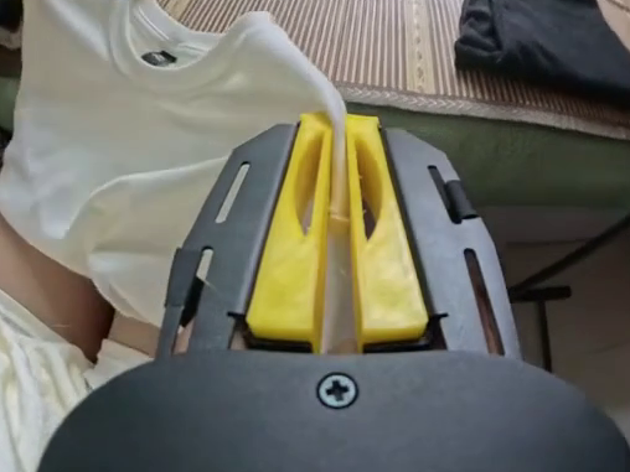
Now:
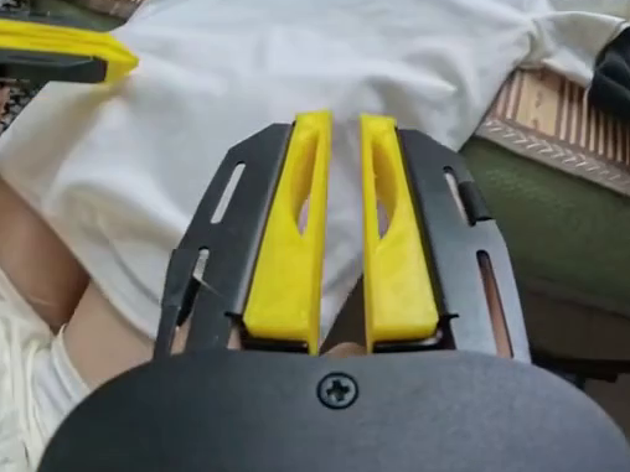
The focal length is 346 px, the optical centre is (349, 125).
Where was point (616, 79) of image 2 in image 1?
[470, 44]
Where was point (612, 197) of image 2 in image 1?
[489, 123]
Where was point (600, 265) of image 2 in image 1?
[500, 175]
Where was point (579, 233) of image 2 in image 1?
[475, 154]
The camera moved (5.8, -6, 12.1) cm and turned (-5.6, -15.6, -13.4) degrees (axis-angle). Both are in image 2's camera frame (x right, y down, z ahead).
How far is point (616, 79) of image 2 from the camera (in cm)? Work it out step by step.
In image 1: (470, 44)
Lens distortion: too large to triangulate
Depth by eye: about 33.1 cm
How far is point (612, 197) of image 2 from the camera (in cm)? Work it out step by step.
In image 1: (489, 123)
Lens distortion: too large to triangulate
Depth by eye: about 29.7 cm
